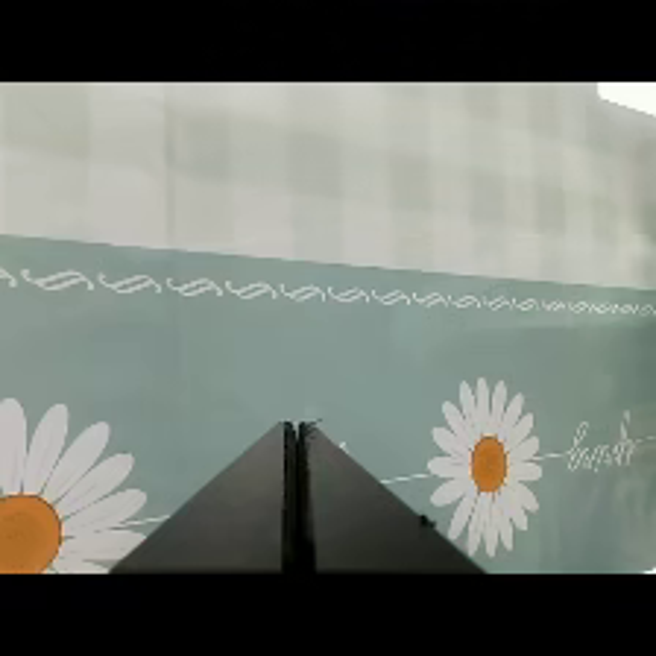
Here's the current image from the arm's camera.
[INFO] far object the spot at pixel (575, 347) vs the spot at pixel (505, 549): spot at pixel (575, 347)
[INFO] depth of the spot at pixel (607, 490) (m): 0.565
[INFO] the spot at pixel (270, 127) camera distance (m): 0.399
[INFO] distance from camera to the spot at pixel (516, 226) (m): 0.525
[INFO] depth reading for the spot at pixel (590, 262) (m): 0.580
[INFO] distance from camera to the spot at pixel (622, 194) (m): 0.620
